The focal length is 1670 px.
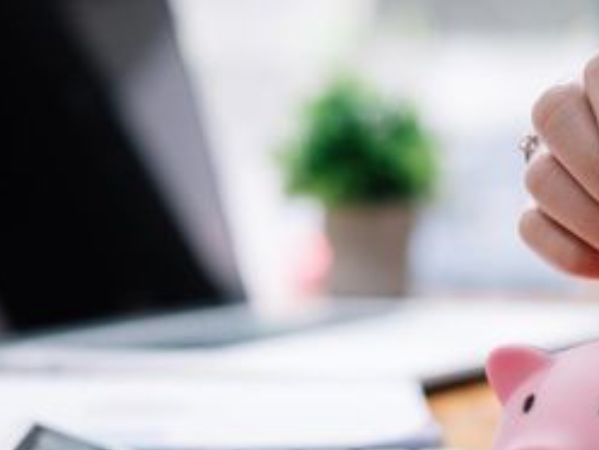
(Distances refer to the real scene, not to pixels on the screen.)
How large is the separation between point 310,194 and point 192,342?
1.67 feet

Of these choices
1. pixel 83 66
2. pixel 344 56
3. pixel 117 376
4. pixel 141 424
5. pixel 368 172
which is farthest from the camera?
pixel 344 56

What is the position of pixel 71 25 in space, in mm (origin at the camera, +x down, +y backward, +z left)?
(-157, -1345, 179)

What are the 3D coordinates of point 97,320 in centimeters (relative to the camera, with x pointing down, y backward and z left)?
(7, -126, 15)

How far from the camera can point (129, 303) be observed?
4.30ft

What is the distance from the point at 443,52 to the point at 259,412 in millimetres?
1642

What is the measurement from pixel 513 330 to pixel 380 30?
3.94 feet

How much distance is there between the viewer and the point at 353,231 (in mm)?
1666

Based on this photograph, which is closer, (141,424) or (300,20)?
(141,424)

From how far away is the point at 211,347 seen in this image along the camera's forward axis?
1.17m

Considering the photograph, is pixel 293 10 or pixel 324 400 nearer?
pixel 324 400

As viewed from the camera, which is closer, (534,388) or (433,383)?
(534,388)

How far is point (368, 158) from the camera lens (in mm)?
1692

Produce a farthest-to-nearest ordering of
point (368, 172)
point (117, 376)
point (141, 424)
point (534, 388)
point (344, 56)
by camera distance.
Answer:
point (344, 56) > point (368, 172) > point (117, 376) > point (141, 424) > point (534, 388)

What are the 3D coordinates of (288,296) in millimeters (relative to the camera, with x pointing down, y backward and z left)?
(84, -1980, 13)

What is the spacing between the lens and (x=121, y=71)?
4.58ft

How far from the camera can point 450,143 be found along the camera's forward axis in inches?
96.0

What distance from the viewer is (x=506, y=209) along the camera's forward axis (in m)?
2.43

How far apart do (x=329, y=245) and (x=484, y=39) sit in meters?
0.80

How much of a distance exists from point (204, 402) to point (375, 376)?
0.17m

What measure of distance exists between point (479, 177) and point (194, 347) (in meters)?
1.32

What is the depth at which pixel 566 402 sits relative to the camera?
48cm

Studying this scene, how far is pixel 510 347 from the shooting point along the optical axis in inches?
20.2
